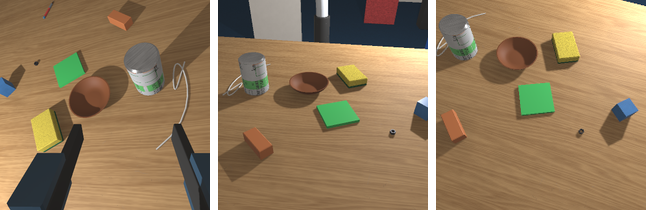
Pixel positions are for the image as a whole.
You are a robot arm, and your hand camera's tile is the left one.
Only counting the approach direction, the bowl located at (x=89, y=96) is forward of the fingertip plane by 32.3 centimetres.
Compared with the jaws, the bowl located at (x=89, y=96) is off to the left.
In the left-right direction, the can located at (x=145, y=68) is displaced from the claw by 3.5 centimetres right.
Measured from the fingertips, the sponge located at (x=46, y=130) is 38.4 centimetres away.
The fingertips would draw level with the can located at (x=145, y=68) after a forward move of 21.7 centimetres.
